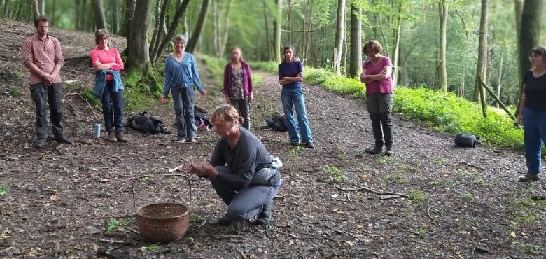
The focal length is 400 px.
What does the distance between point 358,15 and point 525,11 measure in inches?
312

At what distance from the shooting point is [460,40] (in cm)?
1945

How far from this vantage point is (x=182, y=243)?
3471 millimetres

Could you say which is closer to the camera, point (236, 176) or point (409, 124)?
point (236, 176)

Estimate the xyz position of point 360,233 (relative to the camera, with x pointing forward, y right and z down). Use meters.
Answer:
(3.91, 0.85, 1.02)

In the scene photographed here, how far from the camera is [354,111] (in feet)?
34.5

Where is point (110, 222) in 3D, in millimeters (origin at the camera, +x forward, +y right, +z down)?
(3766, -1535, 875)

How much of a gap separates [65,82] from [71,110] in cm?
108

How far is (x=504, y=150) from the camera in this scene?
25.1 feet

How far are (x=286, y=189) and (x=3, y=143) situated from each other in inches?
169

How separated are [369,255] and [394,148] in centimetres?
418

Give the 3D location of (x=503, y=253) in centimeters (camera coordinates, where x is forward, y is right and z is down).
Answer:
(363, 210, 112)

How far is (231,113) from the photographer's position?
3.23 metres

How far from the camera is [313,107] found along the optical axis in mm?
10555

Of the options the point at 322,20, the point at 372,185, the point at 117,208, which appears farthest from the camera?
the point at 322,20

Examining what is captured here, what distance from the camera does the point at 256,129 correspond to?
825 cm

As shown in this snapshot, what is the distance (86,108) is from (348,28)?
8.73 metres

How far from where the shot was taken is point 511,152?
7.45 meters

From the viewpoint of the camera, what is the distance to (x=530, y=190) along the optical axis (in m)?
5.23

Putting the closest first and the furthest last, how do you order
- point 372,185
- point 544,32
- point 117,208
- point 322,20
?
point 117,208, point 372,185, point 322,20, point 544,32

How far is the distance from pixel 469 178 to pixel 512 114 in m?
4.41

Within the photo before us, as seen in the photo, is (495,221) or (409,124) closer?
(495,221)

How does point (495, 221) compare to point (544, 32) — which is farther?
point (544, 32)
